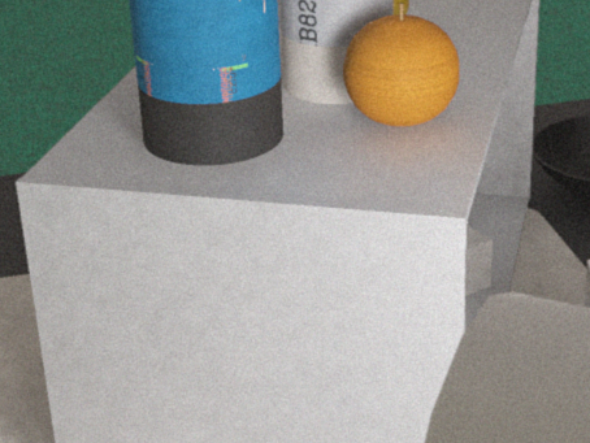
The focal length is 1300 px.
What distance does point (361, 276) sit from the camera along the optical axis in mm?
738

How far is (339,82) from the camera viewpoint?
33.51 inches

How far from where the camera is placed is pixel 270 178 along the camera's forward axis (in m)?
0.761

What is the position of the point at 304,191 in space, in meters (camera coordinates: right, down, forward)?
(0.006, -0.017, 0.744)

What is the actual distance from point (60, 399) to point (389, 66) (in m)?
0.298

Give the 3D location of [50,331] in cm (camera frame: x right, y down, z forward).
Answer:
(-15.2, 6.8, 81.4)

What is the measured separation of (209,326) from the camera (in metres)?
0.782

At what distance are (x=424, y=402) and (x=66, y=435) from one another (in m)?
0.241

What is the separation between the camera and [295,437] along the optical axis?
80.4 cm

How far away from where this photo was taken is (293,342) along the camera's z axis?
772mm

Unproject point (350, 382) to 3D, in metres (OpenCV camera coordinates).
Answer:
(0.033, 0.096, 0.775)

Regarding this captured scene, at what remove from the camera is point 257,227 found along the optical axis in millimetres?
741

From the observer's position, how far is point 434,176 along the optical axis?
0.755 m

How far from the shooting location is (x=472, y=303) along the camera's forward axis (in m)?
1.047
